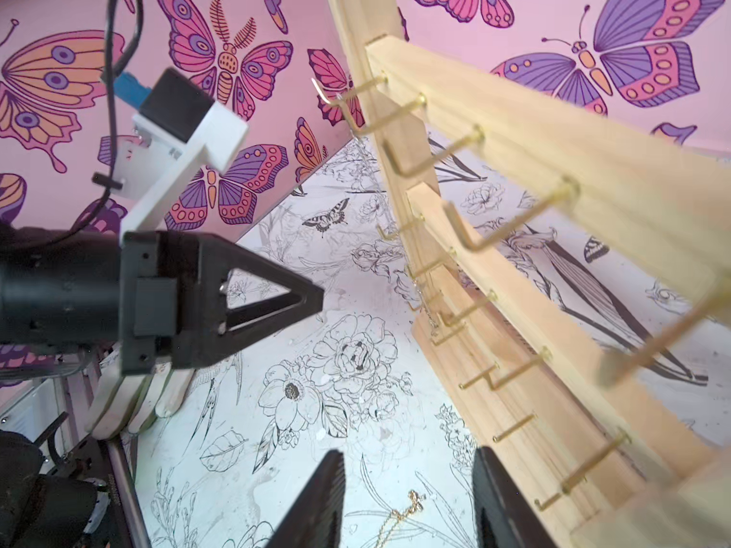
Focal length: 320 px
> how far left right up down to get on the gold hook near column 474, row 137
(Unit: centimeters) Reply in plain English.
Go 2.2 centimetres to the right and 8.0 centimetres up.
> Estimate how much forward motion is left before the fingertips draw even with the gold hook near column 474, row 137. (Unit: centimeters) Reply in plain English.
5.7 centimetres along the approach axis.
